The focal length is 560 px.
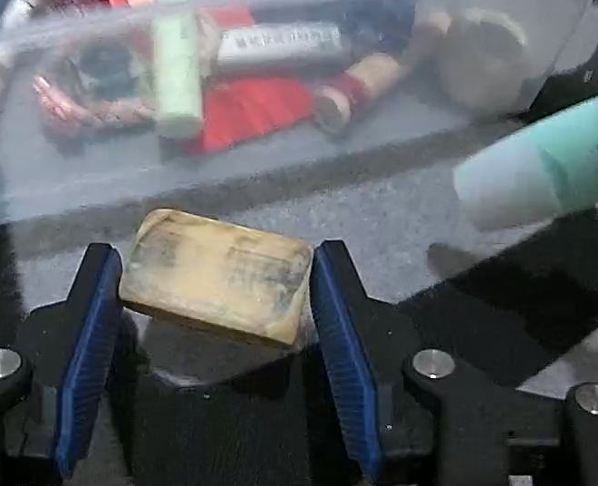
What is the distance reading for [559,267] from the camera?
18.0 centimetres

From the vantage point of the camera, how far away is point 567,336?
166mm

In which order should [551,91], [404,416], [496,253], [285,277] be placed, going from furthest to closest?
[551,91]
[496,253]
[285,277]
[404,416]

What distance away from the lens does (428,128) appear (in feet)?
0.651

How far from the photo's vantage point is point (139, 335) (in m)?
0.146

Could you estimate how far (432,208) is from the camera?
0.606 ft

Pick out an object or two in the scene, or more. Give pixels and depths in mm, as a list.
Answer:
- mint tube [573, 158]: 120 mm
- worn tan bar [219, 286]: 117 mm

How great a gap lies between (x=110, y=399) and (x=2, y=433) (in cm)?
7.0

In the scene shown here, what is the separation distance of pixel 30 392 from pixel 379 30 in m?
0.120

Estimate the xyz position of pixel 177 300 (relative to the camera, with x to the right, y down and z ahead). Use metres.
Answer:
(-0.025, 0.013, 0.115)

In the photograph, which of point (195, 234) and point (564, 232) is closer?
point (195, 234)

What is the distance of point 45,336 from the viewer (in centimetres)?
8.6

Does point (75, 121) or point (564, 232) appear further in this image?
point (564, 232)

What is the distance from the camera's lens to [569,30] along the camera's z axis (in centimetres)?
18.3

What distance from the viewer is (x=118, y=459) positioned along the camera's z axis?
128mm

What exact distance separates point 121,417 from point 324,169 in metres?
0.103

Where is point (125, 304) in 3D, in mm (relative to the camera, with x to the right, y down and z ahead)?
(-37, 14, 118)

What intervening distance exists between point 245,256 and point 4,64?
0.067 meters
